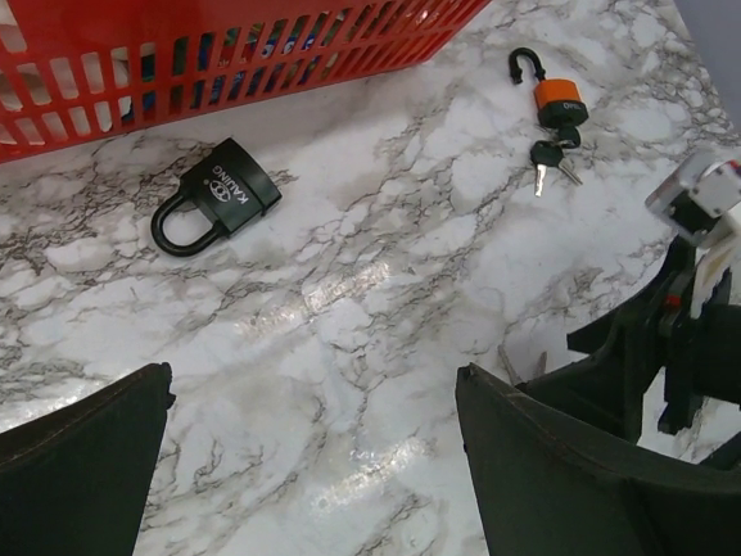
> Suppose wrapping paper unrolled sideways across the frame reached the black padlock at x=229, y=186 first and the small orange padlock at x=563, y=109 second. Which edge, left or right, did it start at?
left
> A puck slides from the small orange padlock at x=563, y=109 horizontally toward the right border of the image. Will it go over the image's central vertical line?
no
> If the black padlock at x=229, y=186 were pushed directly toward the centre of the photo, which way would it move in the image, left or right?
right
